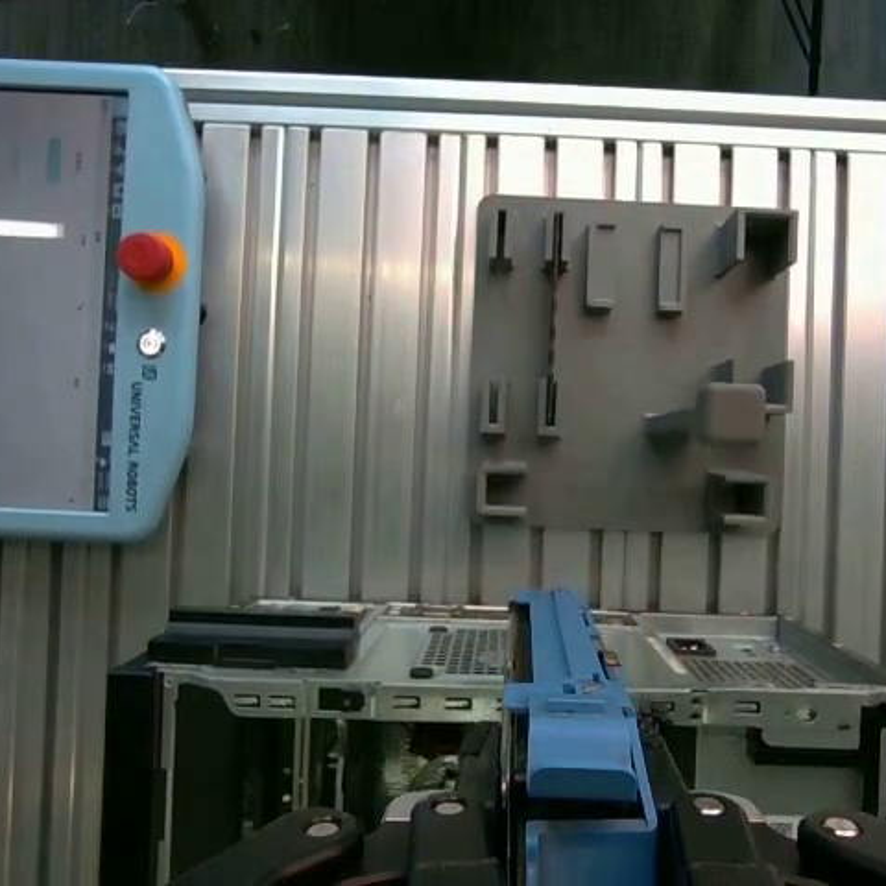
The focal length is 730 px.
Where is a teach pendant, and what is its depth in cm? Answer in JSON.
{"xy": [39, 296], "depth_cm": 44.7}
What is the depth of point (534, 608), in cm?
22.8
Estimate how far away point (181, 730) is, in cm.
31.9
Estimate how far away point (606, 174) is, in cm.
49.2
